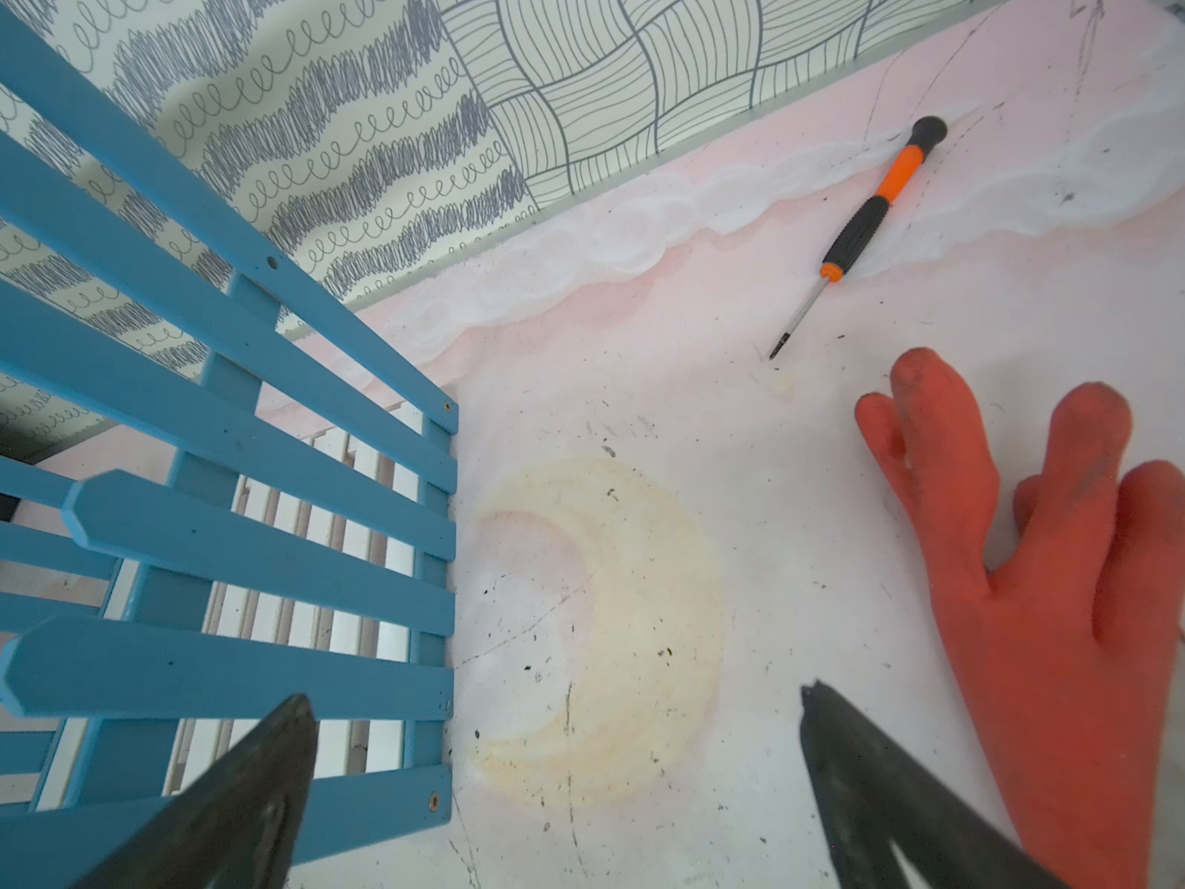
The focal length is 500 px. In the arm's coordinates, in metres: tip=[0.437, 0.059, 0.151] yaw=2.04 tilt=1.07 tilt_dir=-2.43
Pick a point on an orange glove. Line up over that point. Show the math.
Orange glove: at (1063, 615)
Where the gripper would land: (688, 747)
Error right in the image ≈ 0.120 m
Error up in the image ≈ 0.030 m
Image right, in the arm's axes = (cos(yaw), sin(yaw)) = (cos(2.04), sin(2.04)) = (-0.452, 0.892)
Image up, in the arm's axes = (-sin(yaw), cos(yaw)) = (-0.892, -0.452)
Move = error right * image right + error up * image up = 0.120 * (-0.452, 0.892) + 0.030 * (-0.892, -0.452) = (-0.081, 0.093) m
Target = tip + move = (0.437, 0.059) + (-0.081, 0.093) = (0.356, 0.152) m
Length of the move = sqrt((-0.081)^2 + 0.093^2) = 0.123 m
Lined up before the move (within 0.02 m)? 0.123 >= 0.02, so no
